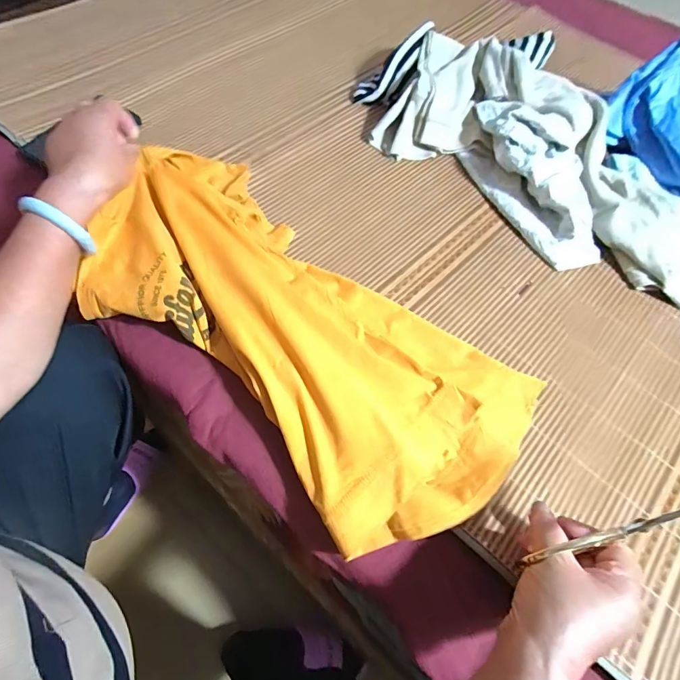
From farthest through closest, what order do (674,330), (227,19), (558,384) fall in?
1. (227,19)
2. (674,330)
3. (558,384)

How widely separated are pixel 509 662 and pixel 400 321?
328 mm

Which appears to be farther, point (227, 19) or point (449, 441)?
point (227, 19)

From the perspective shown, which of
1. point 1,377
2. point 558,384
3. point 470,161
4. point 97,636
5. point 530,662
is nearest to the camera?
point 530,662

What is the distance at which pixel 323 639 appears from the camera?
1.927ft

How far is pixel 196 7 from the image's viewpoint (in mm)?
777

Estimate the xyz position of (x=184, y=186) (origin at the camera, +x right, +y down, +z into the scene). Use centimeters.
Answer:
(-19.0, -17.9, 47.7)

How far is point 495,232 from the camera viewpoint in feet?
1.94

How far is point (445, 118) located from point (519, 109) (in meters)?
0.09

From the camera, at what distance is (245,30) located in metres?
0.75

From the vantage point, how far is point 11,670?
7.43 inches

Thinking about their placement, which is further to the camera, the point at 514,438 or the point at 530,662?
the point at 514,438

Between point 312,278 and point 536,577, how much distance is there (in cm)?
35.7

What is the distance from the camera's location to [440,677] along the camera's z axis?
31.7 cm

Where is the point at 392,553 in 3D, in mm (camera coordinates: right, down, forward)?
(45, 196, 348)

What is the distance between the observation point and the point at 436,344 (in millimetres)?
475

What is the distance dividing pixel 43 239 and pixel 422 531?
435mm

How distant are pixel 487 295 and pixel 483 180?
0.20 m

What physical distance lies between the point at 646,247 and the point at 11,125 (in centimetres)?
88.6

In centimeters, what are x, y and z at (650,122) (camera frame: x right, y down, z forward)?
(45.1, -31.2, 69.0)

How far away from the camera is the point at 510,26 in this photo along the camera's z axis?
0.90 m

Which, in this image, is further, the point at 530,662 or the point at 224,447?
the point at 224,447

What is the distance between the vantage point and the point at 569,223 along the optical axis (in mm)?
565
